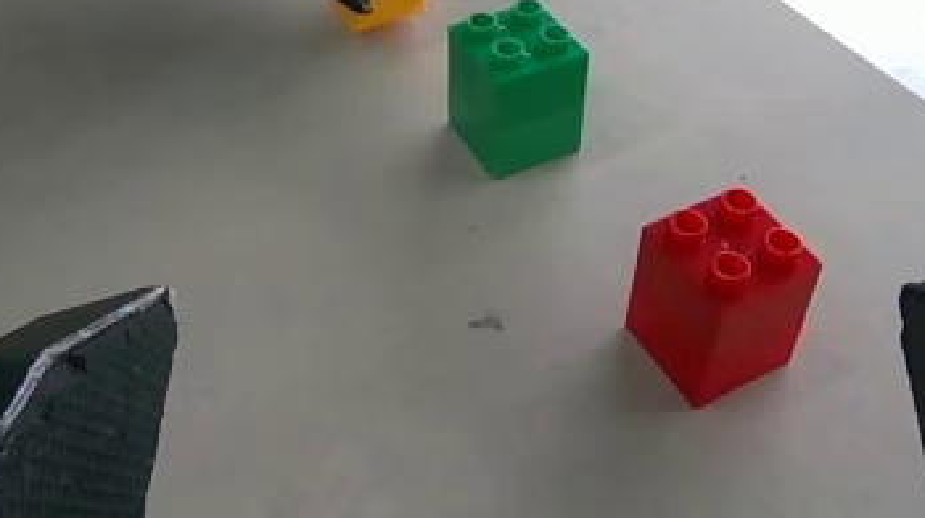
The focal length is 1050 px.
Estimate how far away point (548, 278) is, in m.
0.28
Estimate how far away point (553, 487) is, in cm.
23.1
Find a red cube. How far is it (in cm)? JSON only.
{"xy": [722, 281], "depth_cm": 22.9}
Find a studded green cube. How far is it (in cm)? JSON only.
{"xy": [516, 62], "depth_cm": 28.8}
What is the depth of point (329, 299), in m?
0.27
